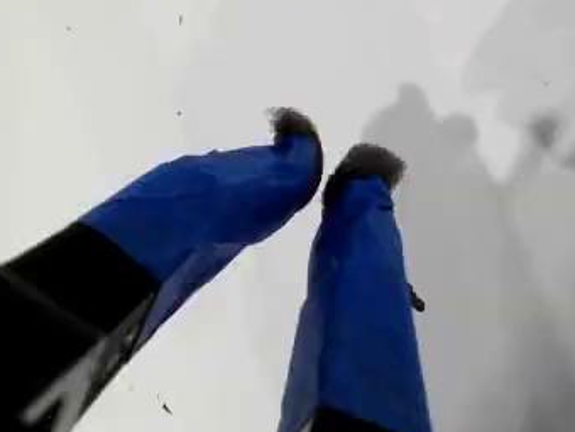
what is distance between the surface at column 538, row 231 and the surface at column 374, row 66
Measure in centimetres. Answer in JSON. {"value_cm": 5}
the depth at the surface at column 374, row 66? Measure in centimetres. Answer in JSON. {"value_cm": 19}
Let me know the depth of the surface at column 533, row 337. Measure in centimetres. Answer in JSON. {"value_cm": 17}
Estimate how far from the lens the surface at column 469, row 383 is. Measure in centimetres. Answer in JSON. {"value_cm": 18}
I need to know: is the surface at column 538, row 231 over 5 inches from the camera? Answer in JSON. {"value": true}
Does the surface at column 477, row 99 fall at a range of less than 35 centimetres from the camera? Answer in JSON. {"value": true}
